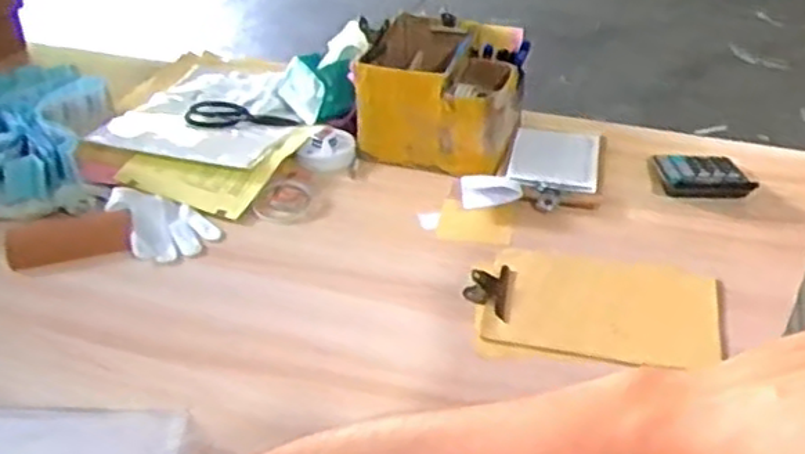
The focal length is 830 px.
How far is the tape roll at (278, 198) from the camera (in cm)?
114.9
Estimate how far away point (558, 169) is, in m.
1.188
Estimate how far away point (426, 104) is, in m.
1.218
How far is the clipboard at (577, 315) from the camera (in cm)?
96.6
